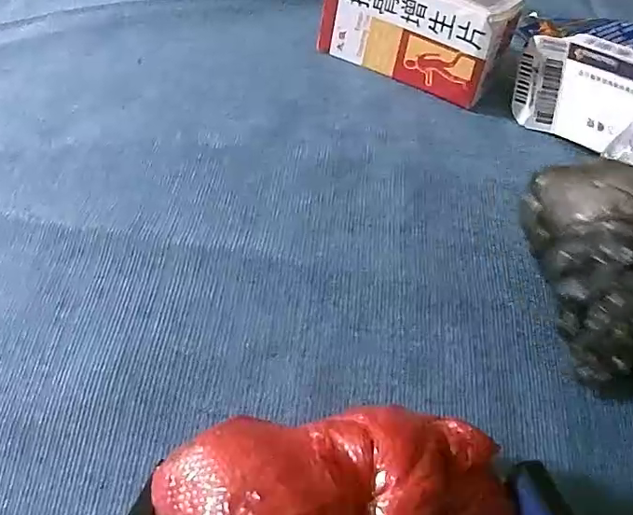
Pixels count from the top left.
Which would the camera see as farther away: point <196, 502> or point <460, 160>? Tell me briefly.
Ranking point <196, 502> and point <460, 160> by depth, the farther comes out as point <460, 160>.
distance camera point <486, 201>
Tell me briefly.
The camera sees point <486, 201> at a depth of 20.8 cm.
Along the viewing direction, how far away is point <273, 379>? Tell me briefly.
Looking through the camera, point <273, 379> is about 15.3 cm away.
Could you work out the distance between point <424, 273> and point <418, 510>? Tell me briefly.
The real-world distance between point <424, 273> and point <418, 510> is approximately 10.4 cm.
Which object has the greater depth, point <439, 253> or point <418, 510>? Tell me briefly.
Measured from the camera, the farther of point <439, 253> and point <418, 510> is point <439, 253>.
